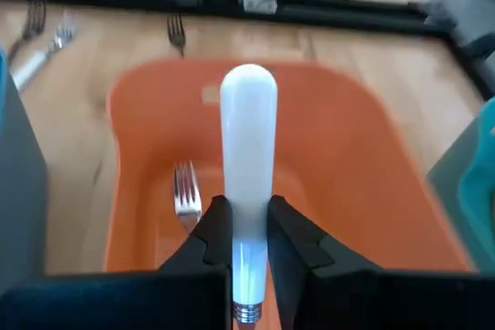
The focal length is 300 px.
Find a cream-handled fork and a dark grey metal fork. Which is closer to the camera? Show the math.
Cream-handled fork: pixel (187, 196), depth ≈ 27.4 cm
Dark grey metal fork: pixel (32, 30), depth ≈ 39.8 cm
Comparison: 27.4 < 39.8
Answer: cream-handled fork
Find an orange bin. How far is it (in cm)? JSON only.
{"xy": [348, 180], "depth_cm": 24.0}
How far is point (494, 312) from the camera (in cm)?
3.6
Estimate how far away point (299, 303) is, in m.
0.071
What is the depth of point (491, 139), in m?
0.259
